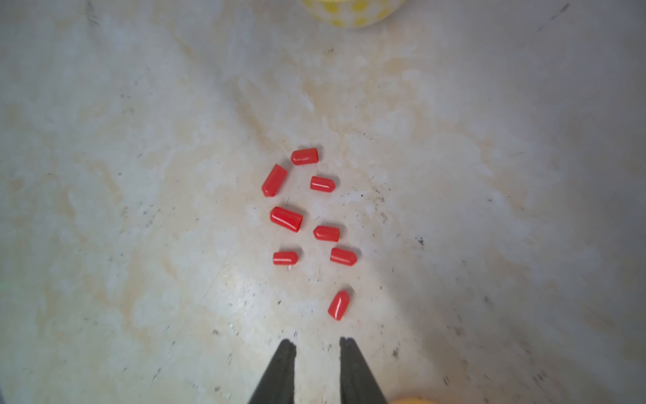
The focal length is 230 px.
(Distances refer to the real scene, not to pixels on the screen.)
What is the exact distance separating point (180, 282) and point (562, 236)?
269 millimetres

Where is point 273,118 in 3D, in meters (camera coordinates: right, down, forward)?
(-0.036, -0.071, 0.179)

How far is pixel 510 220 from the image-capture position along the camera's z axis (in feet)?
0.469

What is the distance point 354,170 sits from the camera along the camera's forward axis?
0.538 ft

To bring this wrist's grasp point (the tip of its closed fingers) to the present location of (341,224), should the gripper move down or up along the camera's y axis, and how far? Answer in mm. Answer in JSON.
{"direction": "up", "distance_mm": 43}

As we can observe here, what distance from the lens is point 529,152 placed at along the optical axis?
14.3 cm

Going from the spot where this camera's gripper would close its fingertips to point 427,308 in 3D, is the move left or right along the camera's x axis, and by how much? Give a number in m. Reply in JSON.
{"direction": "right", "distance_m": 0.071}

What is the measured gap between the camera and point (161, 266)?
0.191 meters

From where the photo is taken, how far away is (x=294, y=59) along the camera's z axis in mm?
179

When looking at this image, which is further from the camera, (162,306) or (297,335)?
(162,306)

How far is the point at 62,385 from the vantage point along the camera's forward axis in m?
0.204

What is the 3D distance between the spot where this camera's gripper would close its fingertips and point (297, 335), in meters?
0.077

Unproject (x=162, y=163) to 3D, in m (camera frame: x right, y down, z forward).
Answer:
(-0.136, -0.041, 0.197)

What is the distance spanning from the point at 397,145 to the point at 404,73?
0.048 m

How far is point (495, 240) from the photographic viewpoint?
144mm

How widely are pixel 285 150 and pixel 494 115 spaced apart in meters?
0.145

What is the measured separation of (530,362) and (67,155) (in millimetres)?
404

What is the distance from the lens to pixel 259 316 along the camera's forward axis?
171 mm

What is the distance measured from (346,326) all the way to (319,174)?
102mm

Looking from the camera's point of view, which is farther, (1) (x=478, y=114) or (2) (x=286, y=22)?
(2) (x=286, y=22)

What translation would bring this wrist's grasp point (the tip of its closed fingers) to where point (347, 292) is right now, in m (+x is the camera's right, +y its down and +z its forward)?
(0.020, 0.001, 0.063)

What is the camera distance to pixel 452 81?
0.155m

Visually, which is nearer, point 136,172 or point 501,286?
point 501,286

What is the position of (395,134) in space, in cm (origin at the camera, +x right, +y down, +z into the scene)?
(5.4, -5.2, 16.0)

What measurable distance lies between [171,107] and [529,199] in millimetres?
280
